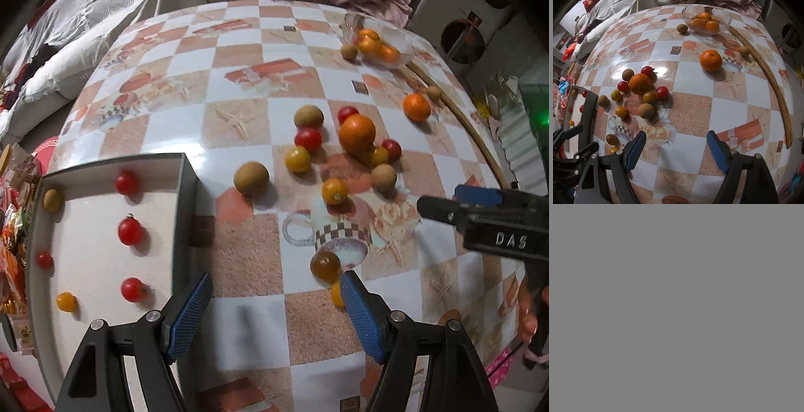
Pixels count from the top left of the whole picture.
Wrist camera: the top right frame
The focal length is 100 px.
In this image, the depth of the point at (735, 146) is roughly 0.123 metres.
In this image, the depth of the point at (601, 53) is roughly 0.239 metres.
In this image, the depth of the point at (628, 70) is roughly 0.159 metres.
In this image, the depth of the point at (725, 39) is roughly 0.166 metres.
In this image, the depth of the point at (716, 59) is roughly 0.127 metres.
In this image, the depth of the point at (720, 74) is roughly 0.151 metres.
